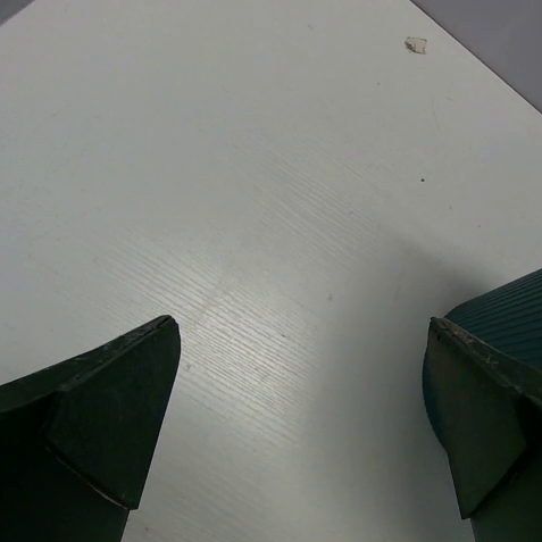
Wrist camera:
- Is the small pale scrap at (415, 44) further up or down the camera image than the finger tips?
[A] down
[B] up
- B
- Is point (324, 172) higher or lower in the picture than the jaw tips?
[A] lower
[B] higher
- B
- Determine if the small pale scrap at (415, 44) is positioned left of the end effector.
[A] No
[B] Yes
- A
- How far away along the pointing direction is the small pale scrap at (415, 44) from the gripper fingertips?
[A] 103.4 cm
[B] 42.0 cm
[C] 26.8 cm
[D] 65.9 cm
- B
